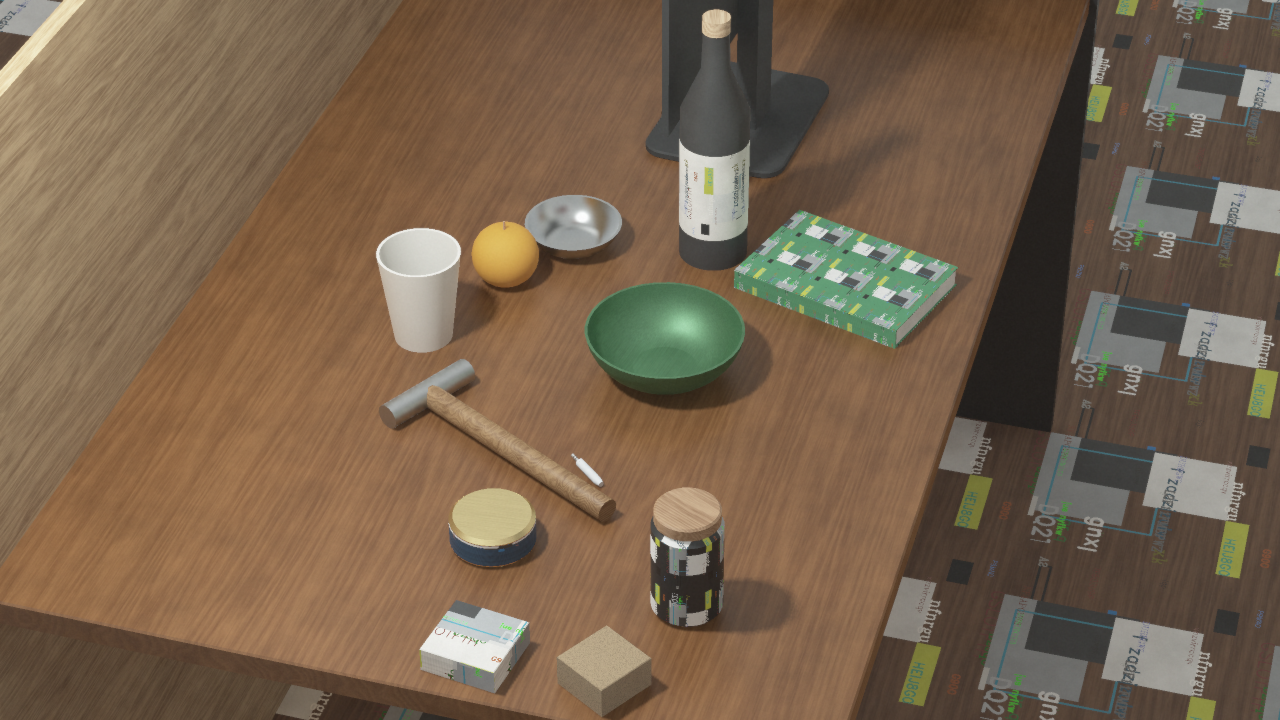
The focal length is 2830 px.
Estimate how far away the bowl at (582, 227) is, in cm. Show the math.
Actual span: about 10.6 cm
Endpoints: (525, 227), (620, 227)
Span in the image = 620 - 525 = 95 px
Distance from the camera = focal length * actual span / span in the image = 2830 * 10.6 / 95 = 315.8 cm
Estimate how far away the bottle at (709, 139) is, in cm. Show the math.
Actual span: about 7.4 cm
Endpoints: (680, 139), (749, 141)
Span in the image = sqrt((749 - 680)^2 + (141 - 139)^2) = 69 px
Distance from the camera = focal length * actual span / span in the image = 2830 * 7.4 / 69 = 303.5 cm
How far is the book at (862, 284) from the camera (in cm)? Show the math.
Actual span: about 20.6 cm
Endpoints: (759, 247), (931, 309)
Span in the image = sqrt((931 - 759)^2 + (309 - 247)^2) = 183 px
Distance from the camera = focal length * actual span / span in the image = 2830 * 20.6 / 183 = 318.6 cm
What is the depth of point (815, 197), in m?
3.237
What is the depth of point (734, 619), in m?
2.676
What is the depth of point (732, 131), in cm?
301.8
